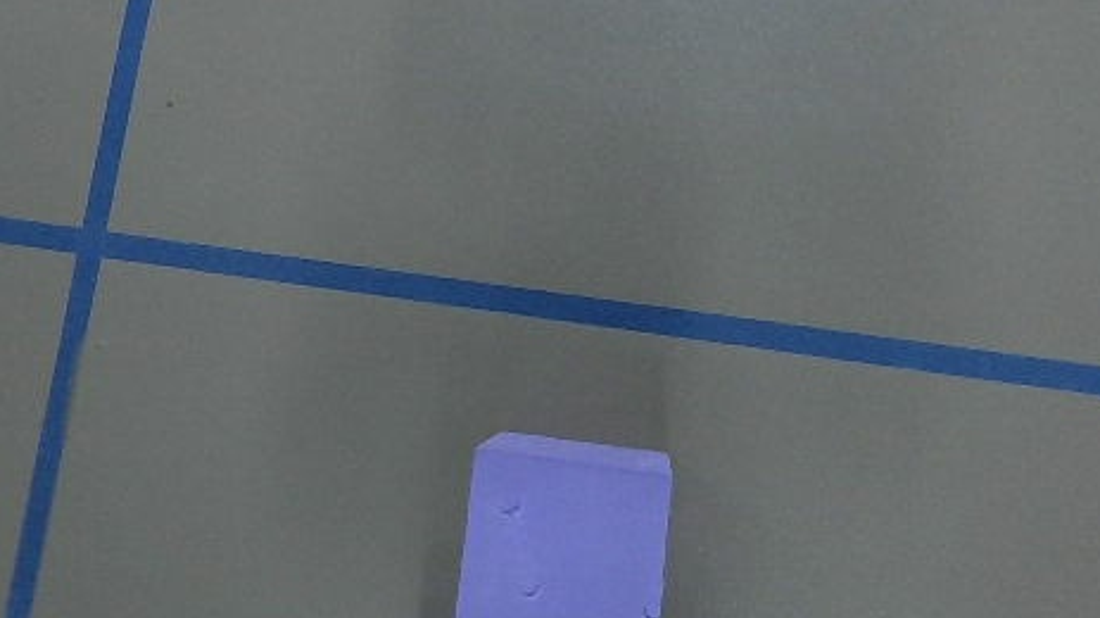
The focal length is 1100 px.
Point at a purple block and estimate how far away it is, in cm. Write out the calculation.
Position in the image: (561, 581)
Edges: (466, 543), (665, 567)
Apparent size = √((665 − 466)² + (567 − 543)²) = 200 px
Physical size ≈ 6.0 cm
Depth = focal length × physical size ÷ apparent size = 1100 × 6.0 ÷ 200 = 33.0 cm
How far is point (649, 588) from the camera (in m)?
0.326
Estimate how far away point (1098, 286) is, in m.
0.384
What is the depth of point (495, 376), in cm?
40.0
